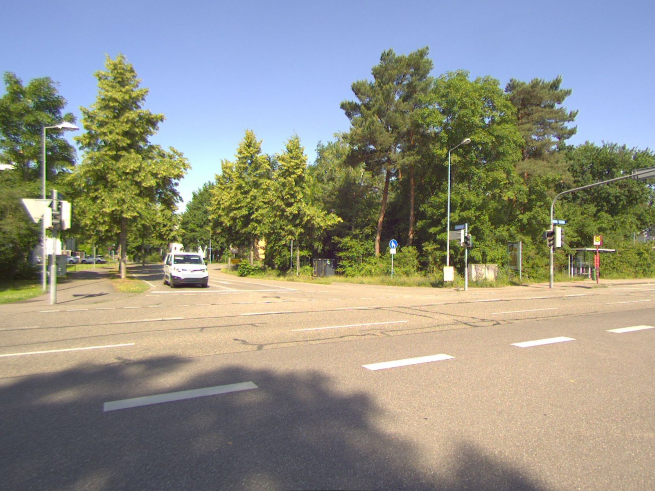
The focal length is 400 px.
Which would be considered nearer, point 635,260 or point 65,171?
point 65,171

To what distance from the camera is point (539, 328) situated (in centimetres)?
800

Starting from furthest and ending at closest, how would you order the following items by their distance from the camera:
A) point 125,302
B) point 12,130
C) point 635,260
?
point 635,260 > point 12,130 > point 125,302

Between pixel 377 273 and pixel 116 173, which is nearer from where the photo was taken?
pixel 116 173

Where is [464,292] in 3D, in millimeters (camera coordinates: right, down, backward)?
(6057, 2001, -17786)

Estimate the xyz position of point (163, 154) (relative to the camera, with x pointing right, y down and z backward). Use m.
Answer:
(-10.67, -5.68, -26.41)

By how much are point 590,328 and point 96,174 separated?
2495 centimetres

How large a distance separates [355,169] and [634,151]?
3364cm

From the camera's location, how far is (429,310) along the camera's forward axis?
10.8 meters

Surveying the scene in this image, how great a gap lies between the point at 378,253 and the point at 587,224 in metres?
19.6

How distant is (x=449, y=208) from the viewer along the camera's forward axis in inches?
1114

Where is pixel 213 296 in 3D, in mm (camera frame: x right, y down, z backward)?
(-4207, 1828, -15007)

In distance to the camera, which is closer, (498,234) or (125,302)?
(125,302)

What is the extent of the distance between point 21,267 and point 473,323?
1107 inches

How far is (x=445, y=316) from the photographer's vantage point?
31.6ft

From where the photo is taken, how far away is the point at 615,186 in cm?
4537

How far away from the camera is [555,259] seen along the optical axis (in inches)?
1387

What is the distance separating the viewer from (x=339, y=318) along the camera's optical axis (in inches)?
368

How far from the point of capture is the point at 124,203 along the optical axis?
22584 millimetres

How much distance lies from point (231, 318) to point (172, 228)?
68.4 metres

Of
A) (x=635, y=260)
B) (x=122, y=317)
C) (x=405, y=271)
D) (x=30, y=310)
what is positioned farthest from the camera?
(x=635, y=260)

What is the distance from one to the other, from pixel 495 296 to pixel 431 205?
16.4 metres

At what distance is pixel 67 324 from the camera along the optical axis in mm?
8461
